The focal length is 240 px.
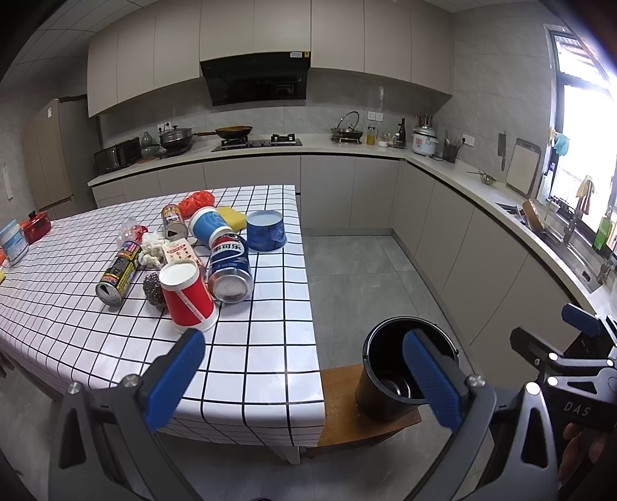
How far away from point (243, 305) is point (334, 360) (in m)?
0.981

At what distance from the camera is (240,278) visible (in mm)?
295

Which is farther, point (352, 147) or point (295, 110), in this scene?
point (295, 110)

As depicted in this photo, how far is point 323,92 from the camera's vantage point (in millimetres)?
1774

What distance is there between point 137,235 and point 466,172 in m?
1.998

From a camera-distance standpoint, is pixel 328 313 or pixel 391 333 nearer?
pixel 391 333

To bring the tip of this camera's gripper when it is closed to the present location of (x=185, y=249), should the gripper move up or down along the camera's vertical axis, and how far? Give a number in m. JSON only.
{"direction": "up", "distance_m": 0.058}

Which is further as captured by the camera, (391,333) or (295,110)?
(295,110)

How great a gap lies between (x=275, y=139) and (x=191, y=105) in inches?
38.29

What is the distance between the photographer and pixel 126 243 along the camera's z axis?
361 mm

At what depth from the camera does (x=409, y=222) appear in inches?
68.52

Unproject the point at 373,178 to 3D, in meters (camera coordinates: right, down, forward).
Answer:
(0.588, -0.695, 1.787)

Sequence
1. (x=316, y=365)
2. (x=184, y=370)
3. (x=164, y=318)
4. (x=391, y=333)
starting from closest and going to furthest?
1. (x=184, y=370)
2. (x=316, y=365)
3. (x=164, y=318)
4. (x=391, y=333)

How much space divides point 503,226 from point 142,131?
3.055m

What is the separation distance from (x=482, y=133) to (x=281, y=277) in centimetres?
200.8

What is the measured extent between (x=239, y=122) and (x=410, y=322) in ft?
7.219

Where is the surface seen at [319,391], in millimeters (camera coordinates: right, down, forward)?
(19, 136, 222)

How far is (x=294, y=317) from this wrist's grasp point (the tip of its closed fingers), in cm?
18.1

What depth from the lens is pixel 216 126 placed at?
6.230 ft

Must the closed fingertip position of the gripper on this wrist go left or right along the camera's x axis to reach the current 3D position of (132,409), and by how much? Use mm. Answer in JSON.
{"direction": "left", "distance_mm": 53}

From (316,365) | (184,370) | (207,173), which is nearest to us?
(184,370)

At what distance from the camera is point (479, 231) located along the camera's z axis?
3.177ft

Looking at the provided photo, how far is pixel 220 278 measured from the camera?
0.288 m

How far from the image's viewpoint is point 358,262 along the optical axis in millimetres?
1825

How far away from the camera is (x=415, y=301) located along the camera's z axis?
58.02 inches

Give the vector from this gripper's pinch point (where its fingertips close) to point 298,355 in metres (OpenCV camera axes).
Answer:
(-0.003, 0.073, 0.130)

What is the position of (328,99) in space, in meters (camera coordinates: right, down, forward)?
(0.256, -1.539, 1.820)
